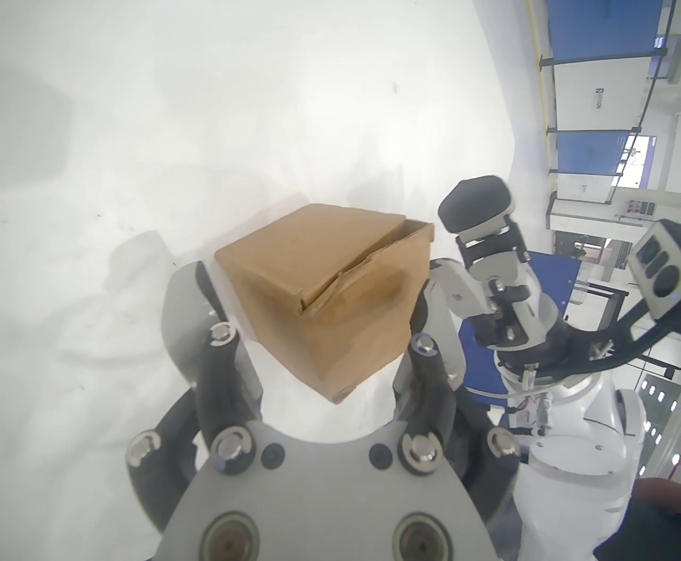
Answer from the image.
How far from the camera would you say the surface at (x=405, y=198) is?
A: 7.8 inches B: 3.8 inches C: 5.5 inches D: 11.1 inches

D

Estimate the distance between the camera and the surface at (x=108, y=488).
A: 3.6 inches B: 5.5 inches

B

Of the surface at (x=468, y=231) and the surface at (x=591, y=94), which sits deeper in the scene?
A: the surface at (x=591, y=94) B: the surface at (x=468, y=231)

A

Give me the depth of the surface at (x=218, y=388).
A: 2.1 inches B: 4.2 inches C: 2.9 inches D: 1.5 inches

C

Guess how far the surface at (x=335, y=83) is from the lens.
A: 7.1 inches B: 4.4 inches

A

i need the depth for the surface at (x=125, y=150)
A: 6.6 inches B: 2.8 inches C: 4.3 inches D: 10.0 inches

C

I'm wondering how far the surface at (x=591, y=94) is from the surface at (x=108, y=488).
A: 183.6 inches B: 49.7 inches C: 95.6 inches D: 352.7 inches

A

